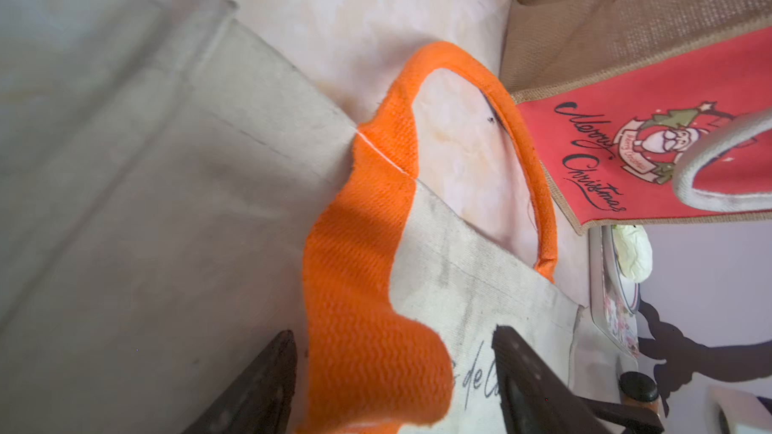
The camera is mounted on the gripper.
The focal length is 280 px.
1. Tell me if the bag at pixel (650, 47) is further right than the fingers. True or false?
true
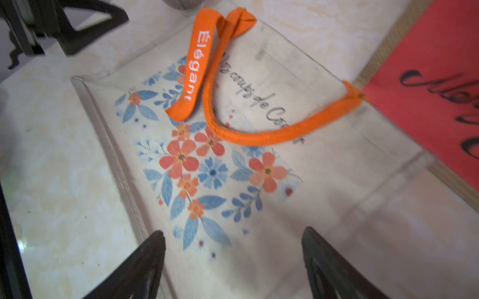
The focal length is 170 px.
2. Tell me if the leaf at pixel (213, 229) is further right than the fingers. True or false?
false
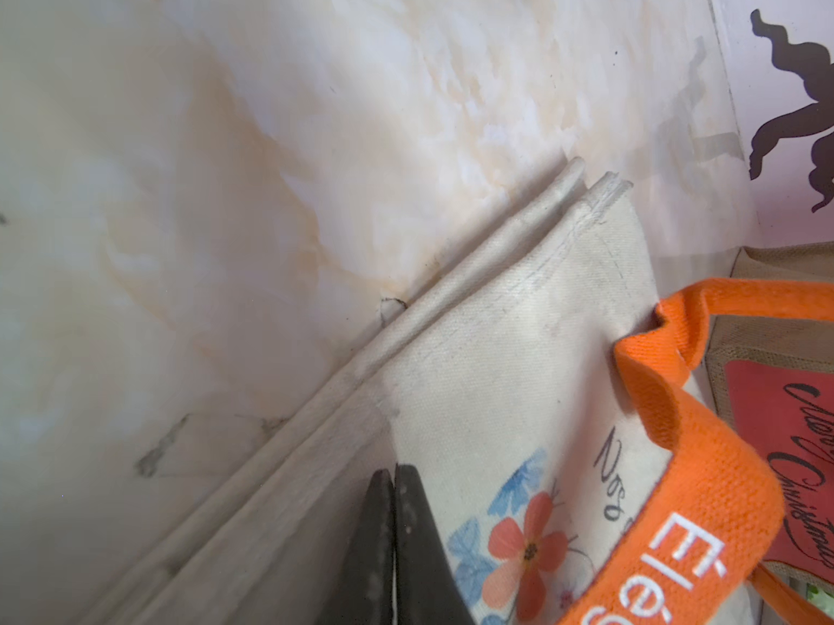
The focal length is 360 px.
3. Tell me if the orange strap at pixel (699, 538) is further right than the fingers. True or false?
true
